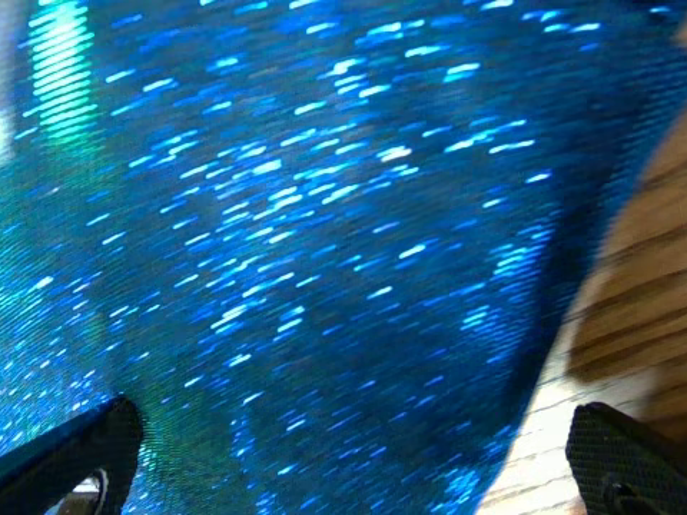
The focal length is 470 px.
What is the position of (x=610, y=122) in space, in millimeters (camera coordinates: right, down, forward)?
(48, -25, 83)

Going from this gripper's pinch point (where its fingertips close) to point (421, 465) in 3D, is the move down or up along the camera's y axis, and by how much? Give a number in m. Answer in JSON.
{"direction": "down", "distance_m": 0.018}

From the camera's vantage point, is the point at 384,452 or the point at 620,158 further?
the point at 384,452

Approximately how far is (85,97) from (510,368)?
11.1cm

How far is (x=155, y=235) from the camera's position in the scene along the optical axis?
0.351 ft

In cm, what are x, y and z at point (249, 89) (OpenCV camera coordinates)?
(-1.9, -3.4, 9.3)

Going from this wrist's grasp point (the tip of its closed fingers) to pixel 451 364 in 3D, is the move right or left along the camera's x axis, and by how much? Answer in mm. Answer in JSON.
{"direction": "right", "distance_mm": 23}

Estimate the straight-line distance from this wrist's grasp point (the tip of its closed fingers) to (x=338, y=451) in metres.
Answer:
0.027

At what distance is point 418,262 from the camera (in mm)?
99

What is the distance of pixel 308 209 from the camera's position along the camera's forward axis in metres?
0.099

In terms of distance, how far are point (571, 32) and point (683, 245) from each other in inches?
1.79

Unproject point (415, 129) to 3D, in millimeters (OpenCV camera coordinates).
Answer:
(14, -25, 90)

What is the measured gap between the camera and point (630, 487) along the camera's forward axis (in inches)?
2.95

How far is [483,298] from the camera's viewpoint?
10.0cm

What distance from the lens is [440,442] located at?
11.3cm

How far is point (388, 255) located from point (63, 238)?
0.255 feet

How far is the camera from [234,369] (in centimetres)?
11.4

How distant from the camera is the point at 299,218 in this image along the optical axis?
100 millimetres

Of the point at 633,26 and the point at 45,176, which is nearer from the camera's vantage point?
the point at 633,26

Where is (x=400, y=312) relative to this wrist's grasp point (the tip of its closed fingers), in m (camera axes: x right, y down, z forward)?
(0.011, -0.022, 0.008)

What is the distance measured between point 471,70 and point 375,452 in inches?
3.56

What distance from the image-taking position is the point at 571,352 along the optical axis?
0.103 m

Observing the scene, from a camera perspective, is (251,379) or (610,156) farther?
(251,379)

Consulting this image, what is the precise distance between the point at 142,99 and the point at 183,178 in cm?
1.8

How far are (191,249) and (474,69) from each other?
7.1 centimetres
